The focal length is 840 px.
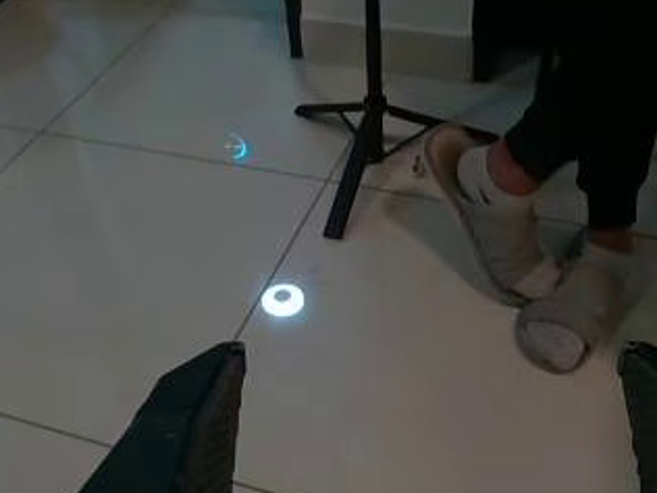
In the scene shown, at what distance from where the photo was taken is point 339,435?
95.6 cm

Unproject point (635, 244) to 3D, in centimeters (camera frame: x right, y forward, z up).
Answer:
(41.7, 114.8, 0.3)

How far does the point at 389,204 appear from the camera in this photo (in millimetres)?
1240

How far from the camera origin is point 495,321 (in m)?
1.066

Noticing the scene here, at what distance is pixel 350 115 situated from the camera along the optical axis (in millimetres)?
1389

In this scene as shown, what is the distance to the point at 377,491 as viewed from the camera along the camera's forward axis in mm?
900

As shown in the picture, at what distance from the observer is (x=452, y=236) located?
3.882 ft

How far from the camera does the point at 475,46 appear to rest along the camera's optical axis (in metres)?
1.402

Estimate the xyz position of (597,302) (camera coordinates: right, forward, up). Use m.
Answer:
(0.318, 0.998, -0.066)

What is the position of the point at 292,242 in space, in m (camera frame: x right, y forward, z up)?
(-0.050, 1.191, 0.005)

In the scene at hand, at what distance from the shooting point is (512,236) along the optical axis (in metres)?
1.019

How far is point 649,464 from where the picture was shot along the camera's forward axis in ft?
0.318
